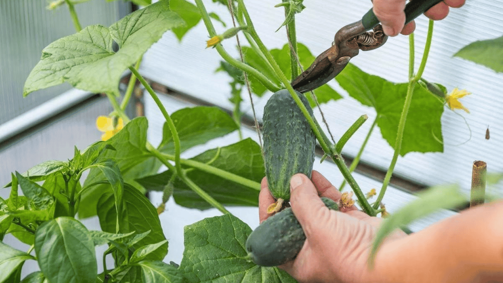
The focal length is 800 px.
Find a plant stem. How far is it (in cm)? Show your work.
Location: (405, 112)
Edge pixels: (376, 208), (430, 19)
Apparent span = √((430 - 376)² + (208 - 19)²) = 197 px
True span ≈ 21.7 cm
Distance = focal length · true span / apparent span = 800 · 21.7 / 197 = 88.1 cm
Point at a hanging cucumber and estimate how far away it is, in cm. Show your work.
Location: (285, 144)
Edge pixels: (277, 210), (288, 90)
Apparent span = √((288 - 277)² + (210 - 90)²) = 121 px
True span ≈ 12.2 cm
Distance = focal length · true span / apparent span = 800 · 12.2 / 121 = 80.7 cm
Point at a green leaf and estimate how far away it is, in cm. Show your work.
Location: (393, 108)
Edge pixels: (342, 70), (443, 145)
Apparent span = √((443 - 342)² + (145 - 70)²) = 126 px
True span ≈ 16.2 cm
Distance = focal length · true span / apparent span = 800 · 16.2 / 126 = 102.9 cm
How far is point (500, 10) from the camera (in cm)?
96.4
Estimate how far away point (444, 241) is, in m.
0.616
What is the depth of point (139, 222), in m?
0.938
